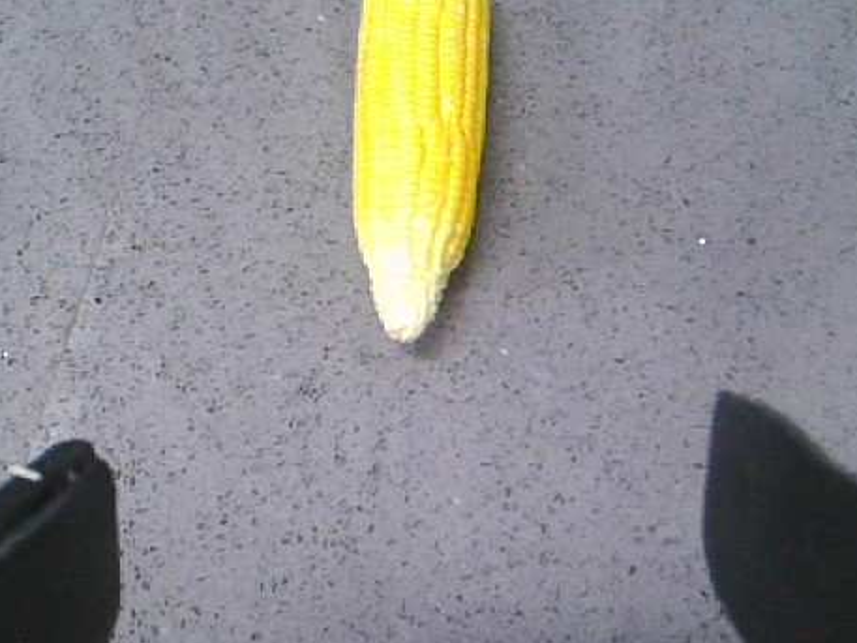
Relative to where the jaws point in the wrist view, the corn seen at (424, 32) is 1 inch up.
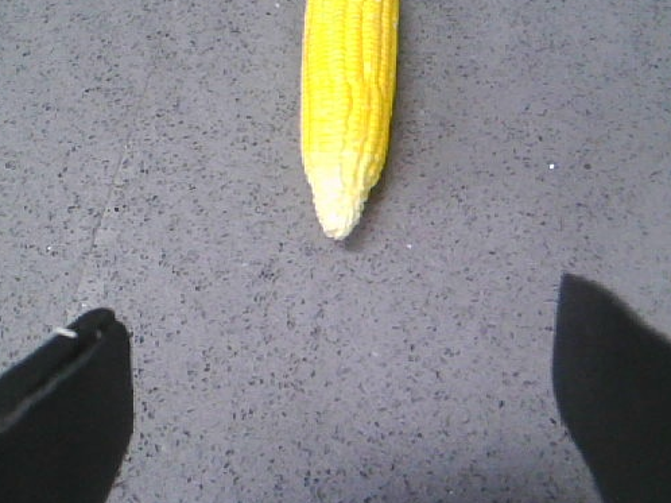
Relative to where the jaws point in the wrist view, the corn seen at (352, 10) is 1 inch up.
